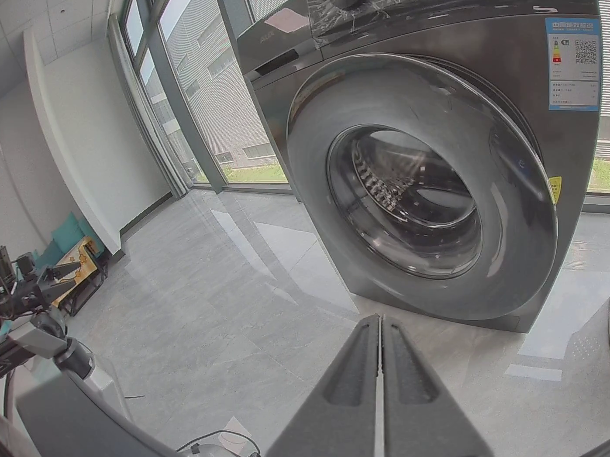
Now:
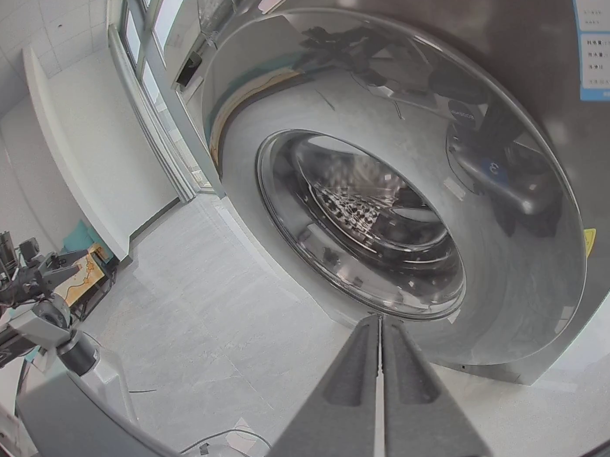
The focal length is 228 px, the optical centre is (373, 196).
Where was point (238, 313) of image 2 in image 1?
[253, 295]
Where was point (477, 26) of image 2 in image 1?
[504, 75]
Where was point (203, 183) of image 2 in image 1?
[197, 179]
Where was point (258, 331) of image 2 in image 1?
[277, 310]
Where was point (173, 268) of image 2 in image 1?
[174, 259]
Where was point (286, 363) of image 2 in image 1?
[309, 335]
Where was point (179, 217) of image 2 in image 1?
[172, 212]
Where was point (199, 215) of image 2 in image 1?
[194, 210]
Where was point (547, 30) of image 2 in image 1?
[536, 79]
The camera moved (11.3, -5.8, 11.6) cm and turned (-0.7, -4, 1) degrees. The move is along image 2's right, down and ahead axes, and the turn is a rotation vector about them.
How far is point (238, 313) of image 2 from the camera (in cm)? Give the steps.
Same point in image 1: (253, 295)
Lens distortion: too large to triangulate
Depth by eye ~ 82.0 cm
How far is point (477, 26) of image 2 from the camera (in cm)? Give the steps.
Same point in image 1: (504, 75)
Lens distortion: too large to triangulate
Depth by eye ~ 9.9 cm
